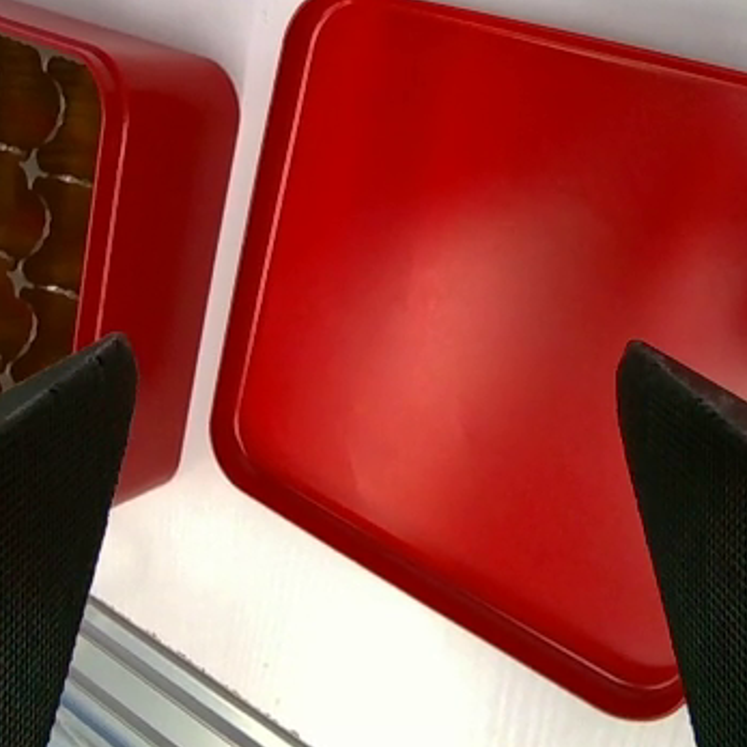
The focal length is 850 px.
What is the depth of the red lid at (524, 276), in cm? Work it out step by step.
Actual size ≈ 18.8 cm
Endpoints: (407, 588), (612, 46)
Apparent size = √((612 - 407)² + (588 - 46)²) = 579 px
Distance = focal length × actual size / apparent size = 850 × 18.8 / 579 = 27.6 cm
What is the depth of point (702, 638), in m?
0.108
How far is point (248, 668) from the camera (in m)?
0.341
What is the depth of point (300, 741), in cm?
33.1
